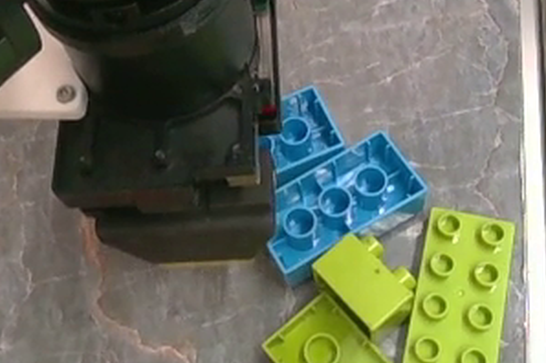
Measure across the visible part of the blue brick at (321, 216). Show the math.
Real size ≈ 6.4 cm
Edges: (268, 249), (408, 165)
Apparent size = √((408 − 268)² + (249 − 165)²) = 163 px
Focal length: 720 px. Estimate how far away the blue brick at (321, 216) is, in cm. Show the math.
Depth = focal length × real size / apparent size = 720 × 6.4 / 163 = 28.3 cm
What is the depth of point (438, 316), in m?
0.259
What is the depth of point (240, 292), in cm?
29.1
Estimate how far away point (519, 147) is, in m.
0.298
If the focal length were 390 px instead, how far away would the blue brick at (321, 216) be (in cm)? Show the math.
Depth = focal length × real size / apparent size = 390 × 6.4 / 163 = 15.3 cm
